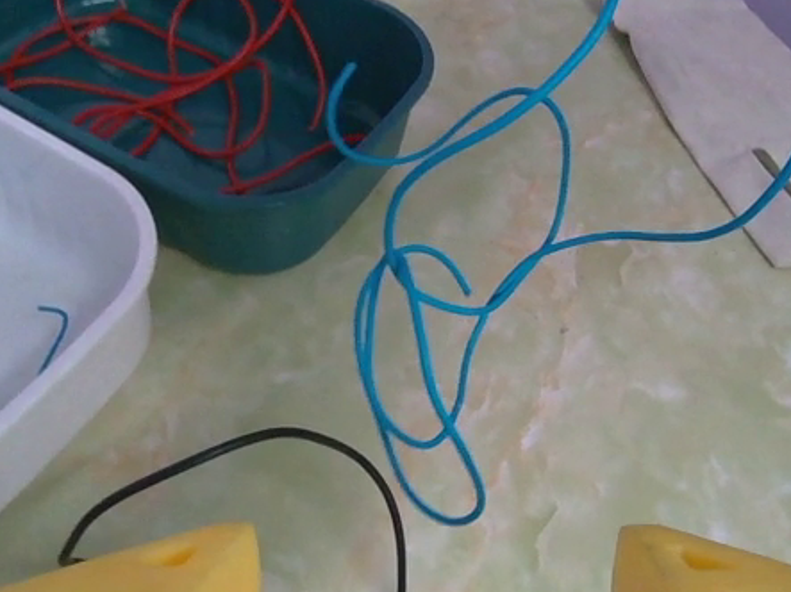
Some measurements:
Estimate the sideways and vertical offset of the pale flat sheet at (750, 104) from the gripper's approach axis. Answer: Right by 20.3 cm, then down by 4.0 cm.
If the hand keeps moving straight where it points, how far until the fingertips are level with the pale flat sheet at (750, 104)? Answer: Roughly 39.8 cm.
